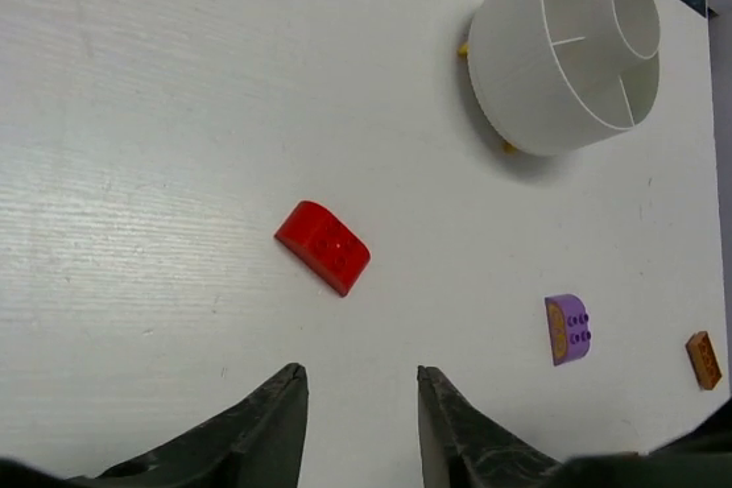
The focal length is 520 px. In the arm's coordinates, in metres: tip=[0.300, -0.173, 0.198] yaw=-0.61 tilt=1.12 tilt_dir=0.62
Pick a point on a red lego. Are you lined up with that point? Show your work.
Red lego: at (313, 234)
Where the gripper would land, going straight down: (190, 380)
Gap right in the image: about 0.065 m
Gap up in the image: about 0.093 m
Image right, in the arm's axes = (cos(yaw), sin(yaw)) = (cos(-0.61), sin(-0.61)) = (0.820, -0.573)
Image up, in the arm's axes = (-sin(yaw), cos(yaw)) = (0.573, 0.820)
Move = gap right * image right + gap up * image up = 0.065 * (0.820, -0.573) + 0.093 * (0.573, 0.820) = (0.107, 0.039) m
Target = tip + move = (0.300, -0.173) + (0.107, 0.039) = (0.407, -0.134) m
Length of the move = sqrt(0.107^2 + 0.039^2) = 0.114 m
Lined up (within 0.02 m)? 0.114 >= 0.02, so no
